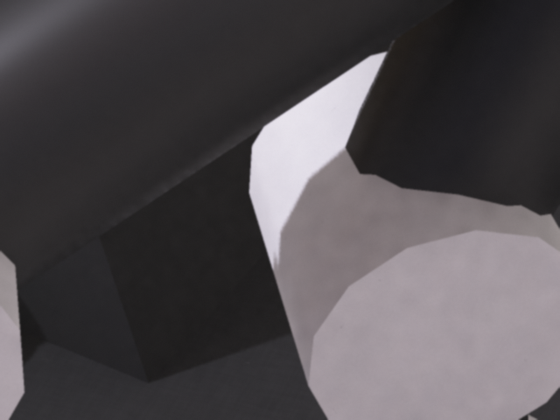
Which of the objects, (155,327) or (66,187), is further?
(155,327)

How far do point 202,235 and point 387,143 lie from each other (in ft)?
0.99

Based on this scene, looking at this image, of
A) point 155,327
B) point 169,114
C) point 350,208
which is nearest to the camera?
point 169,114

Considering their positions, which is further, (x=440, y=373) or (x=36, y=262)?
(x=440, y=373)

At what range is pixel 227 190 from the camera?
0.75 m

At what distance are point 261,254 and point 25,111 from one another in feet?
1.47

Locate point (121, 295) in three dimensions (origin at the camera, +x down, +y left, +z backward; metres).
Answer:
(0.043, 0.081, -0.692)

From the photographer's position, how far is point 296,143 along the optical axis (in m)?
0.49

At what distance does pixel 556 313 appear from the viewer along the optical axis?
1.499 ft

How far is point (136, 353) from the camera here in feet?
2.36

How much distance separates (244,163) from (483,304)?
32.5 cm

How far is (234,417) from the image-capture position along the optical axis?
703 millimetres

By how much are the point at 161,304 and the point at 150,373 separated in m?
0.04

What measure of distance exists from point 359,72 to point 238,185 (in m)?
0.26

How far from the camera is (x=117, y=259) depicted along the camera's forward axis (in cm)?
68.2

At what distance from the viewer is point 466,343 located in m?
0.46

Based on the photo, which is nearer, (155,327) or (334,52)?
(334,52)

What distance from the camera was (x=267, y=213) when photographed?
504 mm

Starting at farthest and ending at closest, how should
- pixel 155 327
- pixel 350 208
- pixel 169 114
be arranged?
pixel 155 327 → pixel 350 208 → pixel 169 114

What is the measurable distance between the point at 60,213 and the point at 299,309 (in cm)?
11.9

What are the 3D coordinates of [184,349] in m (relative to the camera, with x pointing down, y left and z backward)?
(0.077, 0.053, -0.747)

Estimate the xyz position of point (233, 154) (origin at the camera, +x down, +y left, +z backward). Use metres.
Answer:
(-0.030, 0.026, -0.744)

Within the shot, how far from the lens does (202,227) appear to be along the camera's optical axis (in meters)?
0.74
